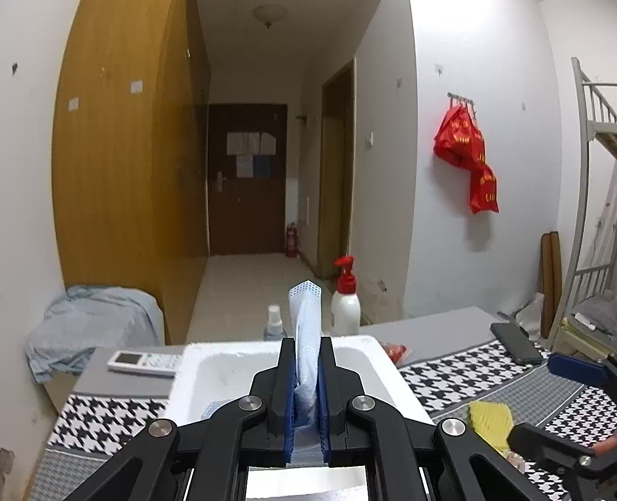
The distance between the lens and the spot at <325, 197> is 2883 mm.
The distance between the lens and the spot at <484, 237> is 1585 mm.
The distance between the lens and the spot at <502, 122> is 1434 mm.
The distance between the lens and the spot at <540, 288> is 1907 mm.
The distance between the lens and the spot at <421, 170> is 1372 mm.
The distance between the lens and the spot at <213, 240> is 3804 mm.
